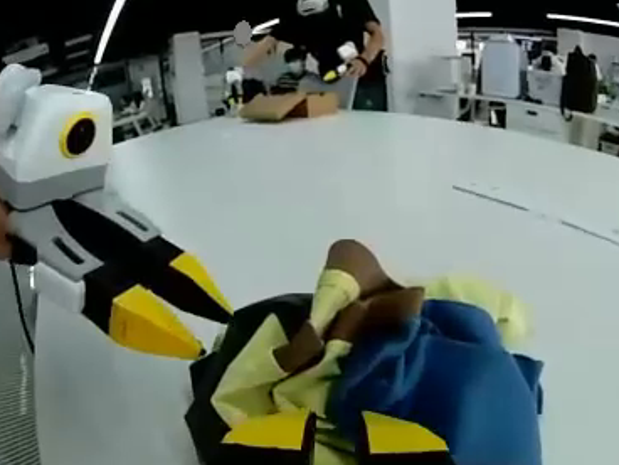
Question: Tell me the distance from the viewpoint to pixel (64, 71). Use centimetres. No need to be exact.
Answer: 451 cm

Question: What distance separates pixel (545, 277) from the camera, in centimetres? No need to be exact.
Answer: 28 cm

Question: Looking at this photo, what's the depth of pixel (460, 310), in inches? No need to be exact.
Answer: 7 in

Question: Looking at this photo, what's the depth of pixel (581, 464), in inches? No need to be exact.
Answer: 5 in

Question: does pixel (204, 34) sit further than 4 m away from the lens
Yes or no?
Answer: yes

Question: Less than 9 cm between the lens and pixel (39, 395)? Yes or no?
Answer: no

